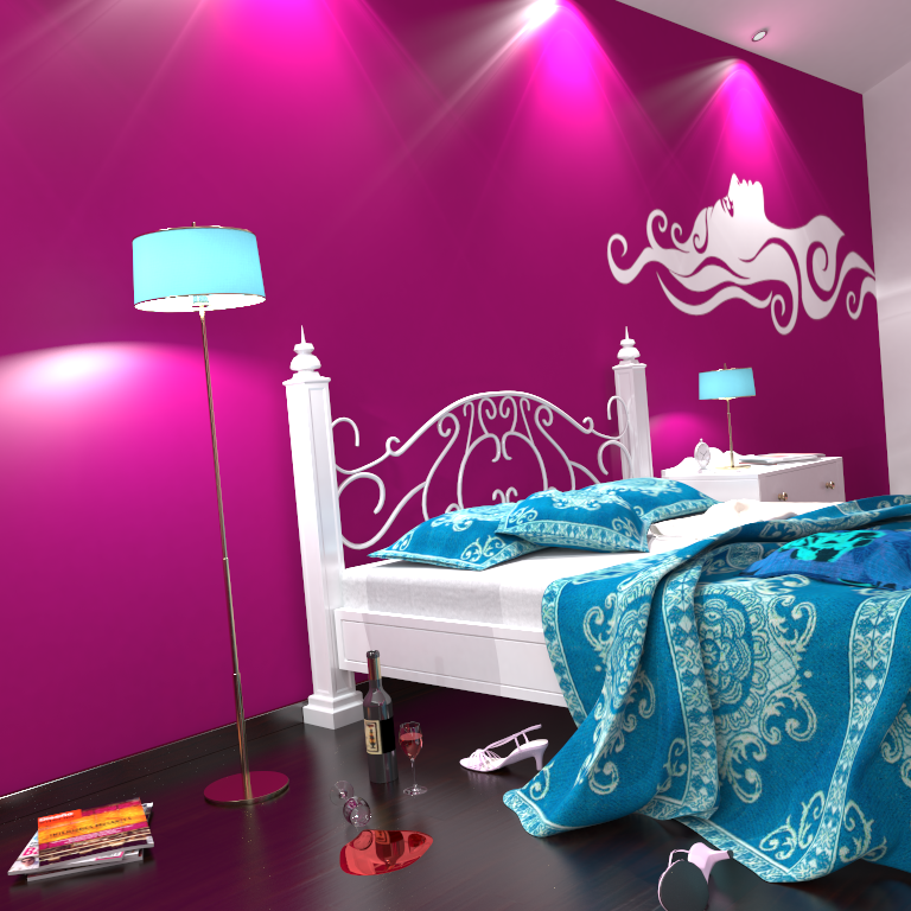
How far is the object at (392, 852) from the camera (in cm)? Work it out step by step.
Opposite edges: (342, 848), (429, 847)
True size: about 17.4 cm
Size in the image = sqrt((429 - 342)^2 + (848 - 847)^2) = 87 px
Focal length: about 1050 px
Distance from the camera = focal length * true size / size in the image = 1050 * 17.4 / 87 = 210.0 cm
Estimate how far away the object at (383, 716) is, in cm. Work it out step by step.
Opposite edges: (373, 649), (383, 783)
True size: about 32.0 cm
Size in the image = sqrt((383 - 373)^2 + (783 - 649)^2) = 134 px
Distance from the camera = focal length * true size / size in the image = 1050 * 32.0 / 134 = 250.7 cm
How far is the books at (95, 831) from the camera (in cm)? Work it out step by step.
Opposite edges: (38, 846), (148, 822)
True size: about 24.2 cm
Size in the image = sqrt((148 - 38)^2 + (846 - 822)^2) = 113 px
Distance from the camera = focal length * true size / size in the image = 1050 * 24.2 / 113 = 224.9 cm
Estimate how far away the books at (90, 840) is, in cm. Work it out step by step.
Opposite edges: (9, 870), (153, 841)
True size: about 31.7 cm
Size in the image = sqrt((153 - 9)^2 + (870 - 841)^2) = 147 px
Distance from the camera = focal length * true size / size in the image = 1050 * 31.7 / 147 = 226.4 cm
